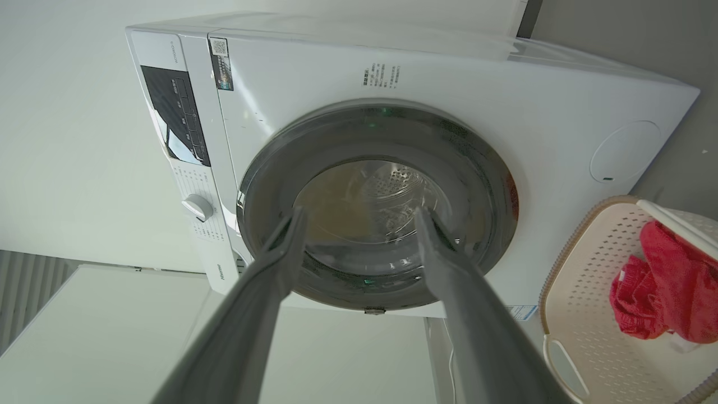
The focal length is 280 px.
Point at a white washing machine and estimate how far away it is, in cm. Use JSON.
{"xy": [360, 119], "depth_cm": 36.1}
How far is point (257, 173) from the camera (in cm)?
41.9
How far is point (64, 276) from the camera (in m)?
1.698
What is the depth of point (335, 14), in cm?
82.8
